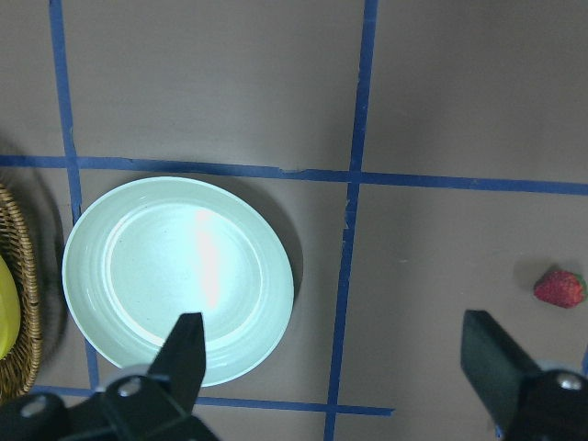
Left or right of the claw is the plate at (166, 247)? left
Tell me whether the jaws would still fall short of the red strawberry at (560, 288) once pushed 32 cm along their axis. nope
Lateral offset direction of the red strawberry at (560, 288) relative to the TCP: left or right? right
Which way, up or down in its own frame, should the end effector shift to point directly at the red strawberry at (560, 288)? down
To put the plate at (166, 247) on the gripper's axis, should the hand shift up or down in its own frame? down
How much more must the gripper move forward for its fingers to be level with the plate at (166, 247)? 21.2 cm
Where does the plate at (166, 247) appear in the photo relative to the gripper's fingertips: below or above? above
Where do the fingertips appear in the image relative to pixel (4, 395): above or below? above
